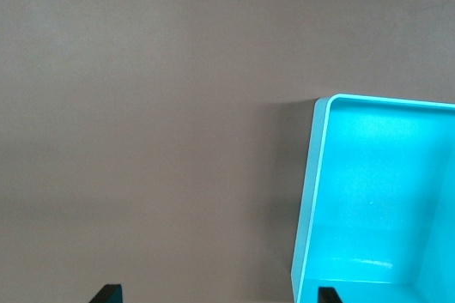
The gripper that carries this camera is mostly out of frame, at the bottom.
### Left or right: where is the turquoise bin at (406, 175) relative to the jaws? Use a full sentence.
With respect to the fingers, the turquoise bin is located on the right.

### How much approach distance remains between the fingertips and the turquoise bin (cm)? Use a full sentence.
Depth-wise, along the approach, the turquoise bin lies in front of the fingers by 35.5 cm.

